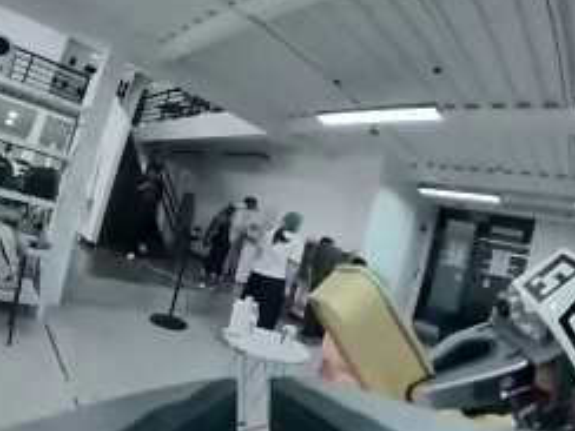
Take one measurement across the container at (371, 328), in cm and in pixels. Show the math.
Real size: about 6.2 cm
Edge pixels: (339, 354), (399, 316)
Size in pixels = sqrt((399 - 339)^2 + (354 - 316)^2) = 71 px
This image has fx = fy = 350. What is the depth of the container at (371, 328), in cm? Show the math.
Distance from the camera = focal length * real size / size in pixels = 350 * 6.2 / 71 = 30.6 cm
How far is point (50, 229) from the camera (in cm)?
295.8
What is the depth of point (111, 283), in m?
3.545
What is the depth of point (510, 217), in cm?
426.2
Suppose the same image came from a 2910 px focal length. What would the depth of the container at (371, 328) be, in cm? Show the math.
Distance from the camera = focal length * real size / size in pixels = 2910 * 6.2 / 71 = 254.1 cm
